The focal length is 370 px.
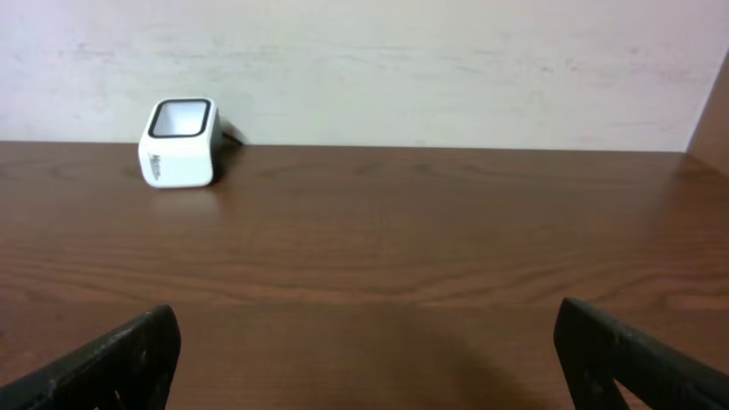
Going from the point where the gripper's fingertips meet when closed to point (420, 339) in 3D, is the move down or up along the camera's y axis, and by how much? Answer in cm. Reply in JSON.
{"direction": "down", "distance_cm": 6.9}

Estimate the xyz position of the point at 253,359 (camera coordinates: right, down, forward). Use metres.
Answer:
(-0.078, 0.113, 0.267)

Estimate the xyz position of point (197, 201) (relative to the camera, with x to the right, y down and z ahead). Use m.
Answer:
(-0.201, -0.003, 0.452)

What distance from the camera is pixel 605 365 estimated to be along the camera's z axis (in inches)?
3.06

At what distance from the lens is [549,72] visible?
20.79 inches

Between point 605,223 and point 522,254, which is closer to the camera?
point 522,254

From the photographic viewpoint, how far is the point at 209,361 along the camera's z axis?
265 mm

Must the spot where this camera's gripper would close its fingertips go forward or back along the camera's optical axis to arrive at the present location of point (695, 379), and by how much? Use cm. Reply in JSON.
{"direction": "back", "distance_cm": 3.6}

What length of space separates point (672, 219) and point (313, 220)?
0.41 metres

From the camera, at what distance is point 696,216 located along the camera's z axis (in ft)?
1.40

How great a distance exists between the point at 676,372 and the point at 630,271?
1.152 ft

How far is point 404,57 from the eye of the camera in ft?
1.72

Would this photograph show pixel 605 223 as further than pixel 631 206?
No

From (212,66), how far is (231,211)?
24.2 cm

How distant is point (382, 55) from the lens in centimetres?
52.3

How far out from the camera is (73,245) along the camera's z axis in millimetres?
376

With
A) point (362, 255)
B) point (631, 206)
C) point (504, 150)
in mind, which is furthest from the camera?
point (504, 150)

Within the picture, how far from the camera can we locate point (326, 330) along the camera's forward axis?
11.36 inches

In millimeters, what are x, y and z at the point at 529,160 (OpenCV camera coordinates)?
(254, -66, 558)

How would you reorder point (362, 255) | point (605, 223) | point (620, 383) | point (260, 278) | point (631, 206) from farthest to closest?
1. point (631, 206)
2. point (605, 223)
3. point (362, 255)
4. point (260, 278)
5. point (620, 383)

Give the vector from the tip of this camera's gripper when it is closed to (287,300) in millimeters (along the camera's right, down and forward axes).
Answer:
(-63, 48, 220)

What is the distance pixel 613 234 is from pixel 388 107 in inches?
13.19

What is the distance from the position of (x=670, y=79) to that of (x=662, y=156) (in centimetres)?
11.7

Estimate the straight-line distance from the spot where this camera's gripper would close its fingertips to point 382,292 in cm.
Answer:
23.5

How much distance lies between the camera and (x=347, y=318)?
0.983 feet

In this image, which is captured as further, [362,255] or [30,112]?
[30,112]

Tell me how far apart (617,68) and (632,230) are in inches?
10.26
